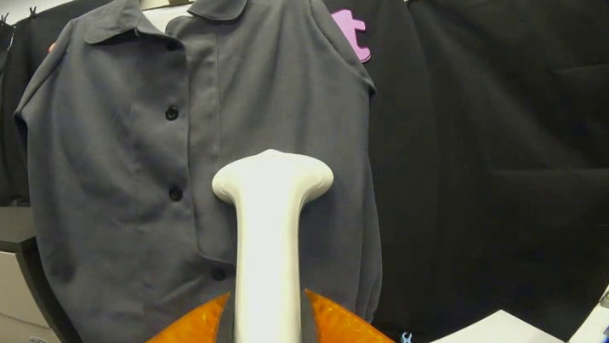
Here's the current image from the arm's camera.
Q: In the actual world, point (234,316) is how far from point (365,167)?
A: approx. 8.6 inches
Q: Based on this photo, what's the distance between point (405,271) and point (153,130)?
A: approx. 44.7 inches
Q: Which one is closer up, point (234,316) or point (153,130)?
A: point (234,316)
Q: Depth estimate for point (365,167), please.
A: approx. 11.3 inches
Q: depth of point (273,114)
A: approx. 11.7 inches
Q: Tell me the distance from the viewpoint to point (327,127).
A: approx. 11.5 inches
